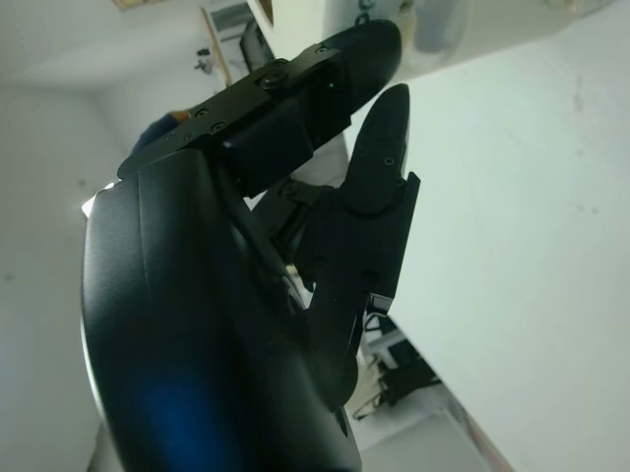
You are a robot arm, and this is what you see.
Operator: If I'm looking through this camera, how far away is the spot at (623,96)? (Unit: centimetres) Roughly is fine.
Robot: It's roughly 16 centimetres from the lens.
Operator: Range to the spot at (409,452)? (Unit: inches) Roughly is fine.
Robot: Around 58 inches.
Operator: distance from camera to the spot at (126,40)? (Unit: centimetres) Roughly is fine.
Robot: Estimated at 291 centimetres.
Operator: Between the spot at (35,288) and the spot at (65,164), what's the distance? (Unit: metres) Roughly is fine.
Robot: I'd say 1.20 metres.
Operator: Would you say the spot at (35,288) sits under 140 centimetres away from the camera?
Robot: No.
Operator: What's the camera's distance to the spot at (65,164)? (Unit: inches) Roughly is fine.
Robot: That's 109 inches.
